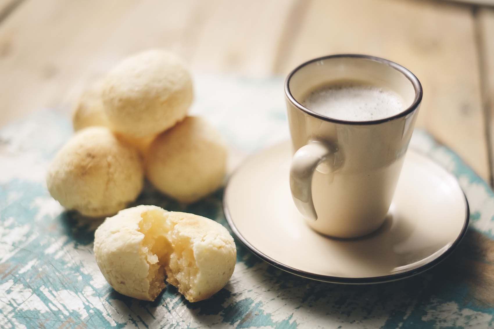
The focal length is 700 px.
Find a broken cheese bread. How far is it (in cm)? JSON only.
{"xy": [164, 253], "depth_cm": 34.0}
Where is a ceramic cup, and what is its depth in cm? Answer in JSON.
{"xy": [348, 147], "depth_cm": 31.8}
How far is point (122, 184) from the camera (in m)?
0.37
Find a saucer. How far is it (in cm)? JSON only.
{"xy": [347, 260], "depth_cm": 33.5}
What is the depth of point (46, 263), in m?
0.35
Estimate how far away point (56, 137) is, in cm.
45.0
